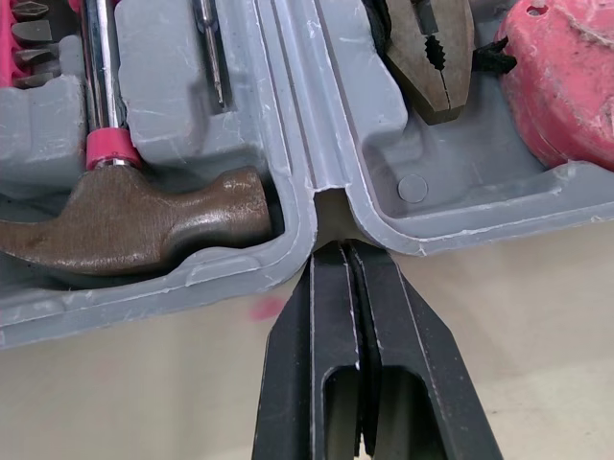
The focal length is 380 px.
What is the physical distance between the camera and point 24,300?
0.266 feet

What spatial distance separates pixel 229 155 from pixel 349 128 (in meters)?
0.03

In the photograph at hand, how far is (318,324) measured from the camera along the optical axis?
2.58 inches

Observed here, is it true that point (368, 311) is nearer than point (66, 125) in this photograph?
Yes

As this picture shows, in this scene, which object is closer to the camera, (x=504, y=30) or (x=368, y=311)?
(x=368, y=311)

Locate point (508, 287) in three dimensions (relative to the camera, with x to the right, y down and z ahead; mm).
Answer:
(52, 15, 97)

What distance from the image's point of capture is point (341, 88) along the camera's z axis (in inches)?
3.67

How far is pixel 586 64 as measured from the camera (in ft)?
0.29

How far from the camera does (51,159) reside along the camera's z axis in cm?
9.3

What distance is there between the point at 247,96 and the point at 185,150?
21 mm

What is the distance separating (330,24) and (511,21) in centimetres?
4.7

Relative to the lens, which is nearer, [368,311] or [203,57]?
[368,311]

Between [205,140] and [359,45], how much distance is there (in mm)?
47

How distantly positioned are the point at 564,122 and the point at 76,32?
0.13 m

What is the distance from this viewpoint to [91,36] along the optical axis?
10.0 centimetres

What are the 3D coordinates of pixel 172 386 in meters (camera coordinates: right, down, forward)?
(-0.033, 0.038, 0.091)

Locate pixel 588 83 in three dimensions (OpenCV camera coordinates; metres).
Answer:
(0.066, -0.035, 0.088)

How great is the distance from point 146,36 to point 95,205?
4.9 cm

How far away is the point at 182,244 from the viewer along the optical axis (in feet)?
0.28

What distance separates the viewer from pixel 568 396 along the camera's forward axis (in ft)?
0.30

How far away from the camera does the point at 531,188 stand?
3.55 inches
